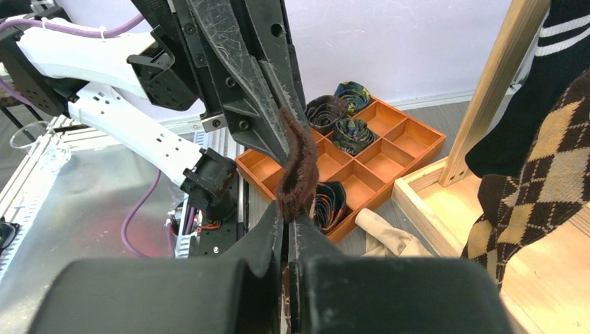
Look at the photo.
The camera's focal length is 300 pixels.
- Depth check: which is nearer the camera, the spot at (168, 56) or the spot at (73, 37)?
- The spot at (168, 56)
- How far does the camera sit from the spot at (362, 110)? In mm, please. Roughly is fine.
- 667 millimetres
- Now find how far the spot at (168, 56) is from the spot at (362, 110). In mm, please. Roughly is fine.
- 473 millimetres
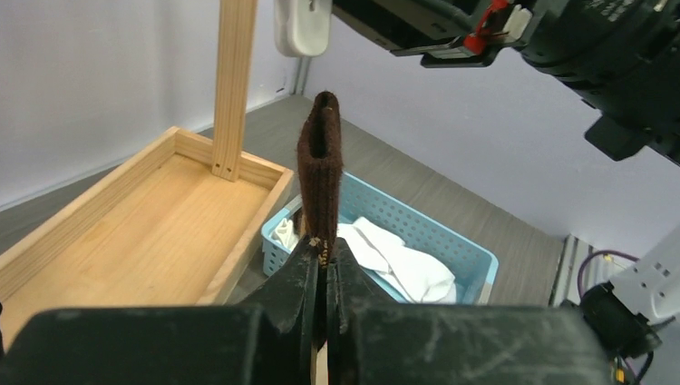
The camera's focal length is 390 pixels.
- Depth check: which is nearer the camera, the spot at (425, 147) or the spot at (368, 214)?
- The spot at (368, 214)
- How far does the camera sit from the spot at (501, 202)? In mm, please. Roughly is fine.
- 867 millimetres
- Now find how far the spot at (164, 41) is from the spot at (368, 214). In mm, please. Roughly is fine.
- 445 millimetres
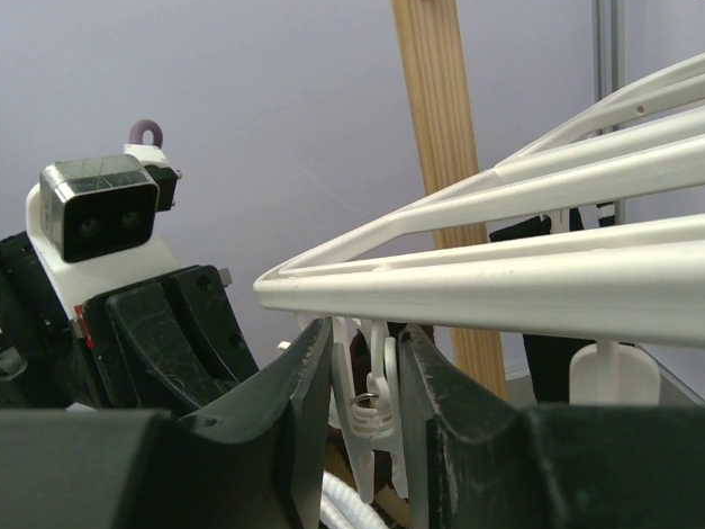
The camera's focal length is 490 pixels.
- Depth check: which is nearer the camera, the spot at (470, 26) or the spot at (83, 295)?
- The spot at (83, 295)
- How far does the camera sit from the spot at (479, 73)? In mm, please. Roughly is fine.
- 675 millimetres
- Now find how far the spot at (470, 26) is from the spot at (187, 295). In mm, please. Roughly is fine.
- 588 millimetres
